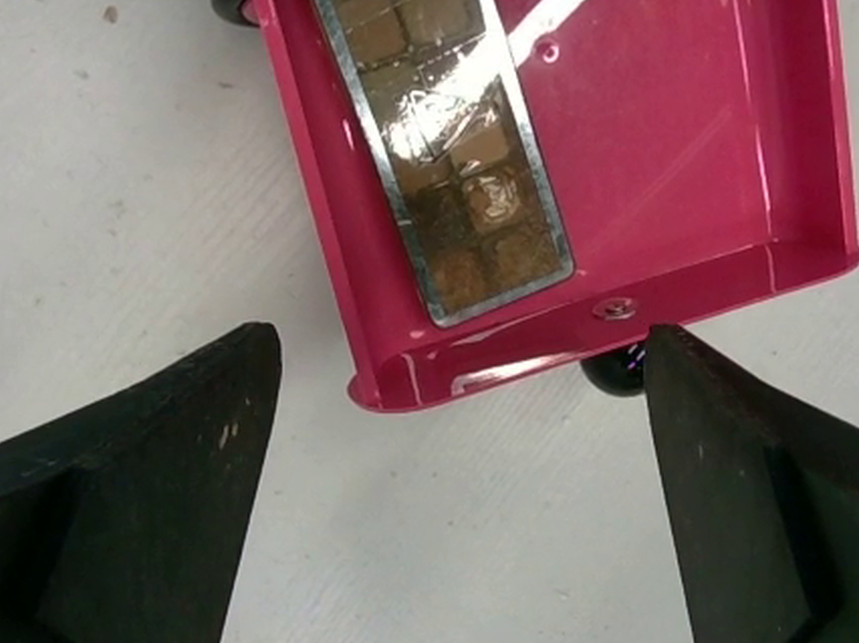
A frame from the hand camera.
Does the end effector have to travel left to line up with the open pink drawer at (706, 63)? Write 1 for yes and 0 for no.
0

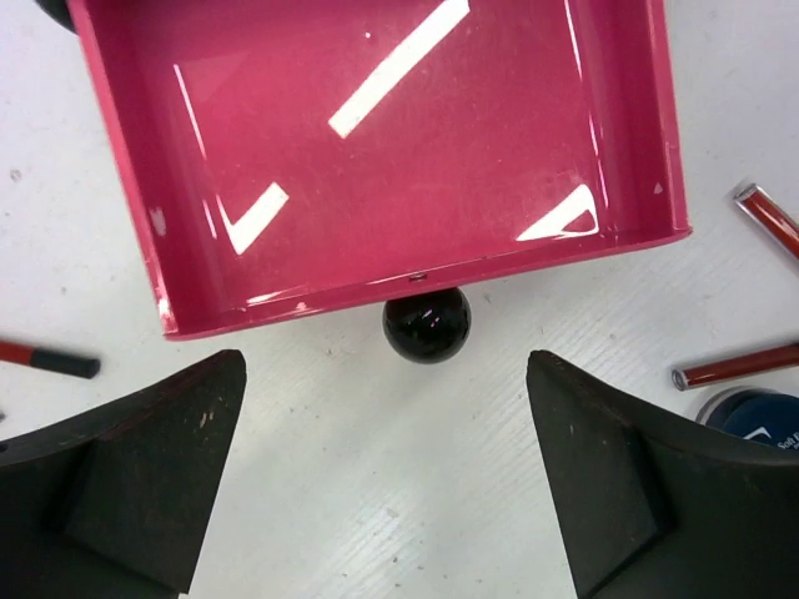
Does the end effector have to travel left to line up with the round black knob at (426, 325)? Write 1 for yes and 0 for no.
0

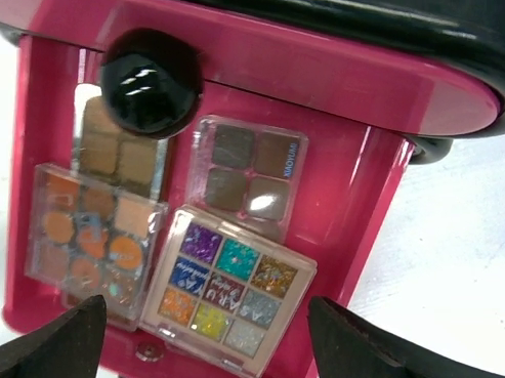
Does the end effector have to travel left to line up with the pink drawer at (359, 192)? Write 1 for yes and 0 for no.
0

